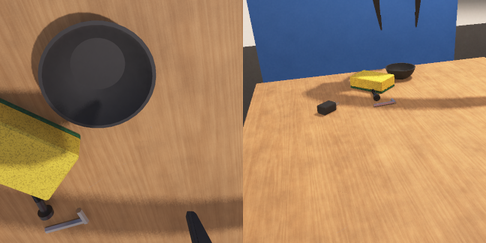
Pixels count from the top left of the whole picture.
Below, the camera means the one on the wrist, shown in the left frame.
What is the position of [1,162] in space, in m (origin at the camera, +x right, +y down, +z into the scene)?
(-0.114, 0.039, 0.278)

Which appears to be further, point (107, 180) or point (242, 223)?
point (242, 223)

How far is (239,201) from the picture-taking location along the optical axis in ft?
1.26

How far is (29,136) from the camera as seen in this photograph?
26.4cm

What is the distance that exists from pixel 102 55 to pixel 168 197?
0.20m

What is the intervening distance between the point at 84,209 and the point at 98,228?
0.139 ft

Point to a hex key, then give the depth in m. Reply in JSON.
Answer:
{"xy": [69, 222], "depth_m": 0.381}

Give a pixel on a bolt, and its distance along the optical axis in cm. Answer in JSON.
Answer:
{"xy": [44, 209], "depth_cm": 35.2}

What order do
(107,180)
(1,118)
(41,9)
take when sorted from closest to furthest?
1. (41,9)
2. (1,118)
3. (107,180)

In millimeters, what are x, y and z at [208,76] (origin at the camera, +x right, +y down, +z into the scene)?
(82, -42, 281)

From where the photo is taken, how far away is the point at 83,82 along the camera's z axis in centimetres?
27.2

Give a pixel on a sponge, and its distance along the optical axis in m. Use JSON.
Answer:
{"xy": [11, 146], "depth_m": 0.268}

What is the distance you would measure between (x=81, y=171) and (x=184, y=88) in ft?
0.48

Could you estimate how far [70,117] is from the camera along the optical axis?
0.847 feet

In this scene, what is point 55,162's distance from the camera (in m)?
0.28

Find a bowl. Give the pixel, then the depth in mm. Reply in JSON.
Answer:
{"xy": [96, 74], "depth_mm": 268}

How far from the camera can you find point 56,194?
0.36 meters

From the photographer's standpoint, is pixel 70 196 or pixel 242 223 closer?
pixel 70 196

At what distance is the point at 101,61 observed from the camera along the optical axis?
262mm

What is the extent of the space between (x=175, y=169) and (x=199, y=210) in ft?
0.28

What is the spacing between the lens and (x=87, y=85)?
27.4 centimetres
